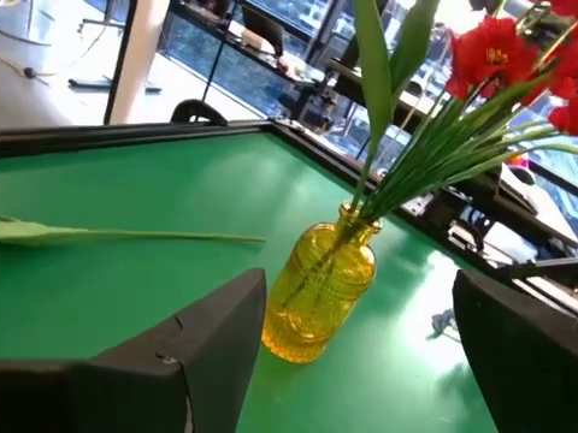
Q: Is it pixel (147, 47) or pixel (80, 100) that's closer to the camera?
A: Pixel (147, 47) is nearer the lens.
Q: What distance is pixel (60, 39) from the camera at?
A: Somewhere near 346 centimetres.
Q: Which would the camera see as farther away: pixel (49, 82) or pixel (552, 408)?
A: Probably pixel (49, 82).
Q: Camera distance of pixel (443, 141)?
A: 22 centimetres from the camera.
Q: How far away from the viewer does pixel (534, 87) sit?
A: Maybe 18 centimetres.
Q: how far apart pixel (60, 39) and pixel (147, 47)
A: 180 centimetres or so.
